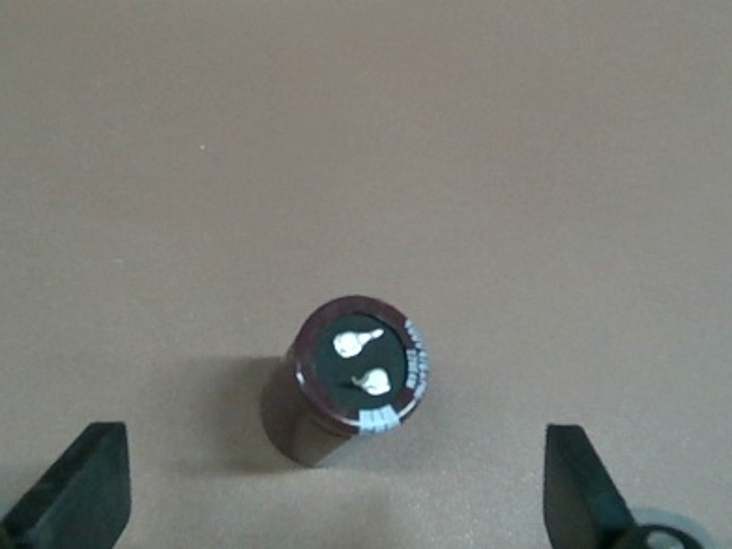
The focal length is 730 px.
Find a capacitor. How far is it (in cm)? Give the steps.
Pixel: (349, 381)
Edge pixels: (290, 348), (402, 422)
Span in pixels = sqrt((402 - 290)**2 + (422 - 348)**2) = 134 px
Actual span ~ 2.8 cm
Depth = focal length * actual span / span in pixels = 730 * 2.8 / 134 = 15.3 cm
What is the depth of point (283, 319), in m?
0.201
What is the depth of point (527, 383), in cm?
21.3
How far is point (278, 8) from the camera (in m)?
0.255
